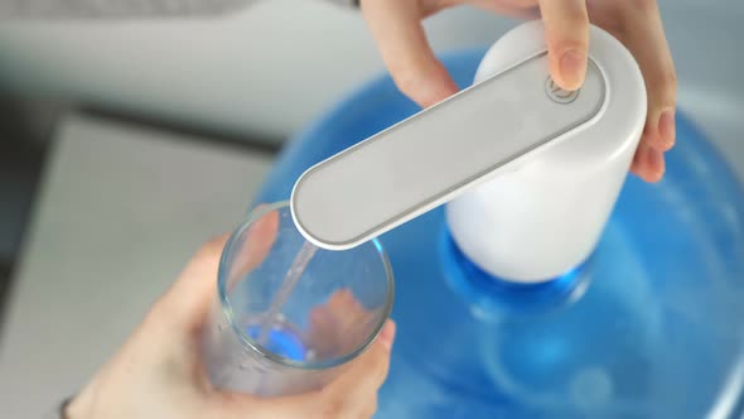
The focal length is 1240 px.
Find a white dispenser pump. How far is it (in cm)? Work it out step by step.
Location: (493, 163)
Edges: (296, 224), (645, 115)
Span in pixels = √((645 - 296)² + (224 - 115)²) = 366 px
Real span ≈ 14.3 cm
Distance = focal length × real span / span in pixels = 1240 × 14.3 / 366 = 48.4 cm
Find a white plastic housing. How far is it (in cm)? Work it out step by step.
Location: (555, 181)
Edges: (505, 277), (616, 39)
Span in pixels = √((616 - 505)² + (277 - 39)²) = 263 px
Real span ≈ 10.8 cm
Distance = focal length × real span / span in pixels = 1240 × 10.8 / 263 = 50.9 cm
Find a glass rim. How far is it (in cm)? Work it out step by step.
Location: (266, 351)
Edges: (220, 265), (376, 337)
Span in pixels = √((376 - 220)² + (337 - 265)²) = 172 px
Real span ≈ 7.3 cm
Distance = focal length × real span / span in pixels = 1240 × 7.3 / 172 = 52.6 cm
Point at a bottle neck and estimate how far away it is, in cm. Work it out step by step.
Location: (508, 292)
Edges: (445, 277), (579, 298)
Span in pixels = √((579 - 445)² + (298 - 277)²) = 136 px
Real span ≈ 6.7 cm
Distance = focal length × real span / span in pixels = 1240 × 6.7 / 136 = 61.1 cm
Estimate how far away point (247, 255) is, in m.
0.552
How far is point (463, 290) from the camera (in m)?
0.617
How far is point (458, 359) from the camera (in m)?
0.601
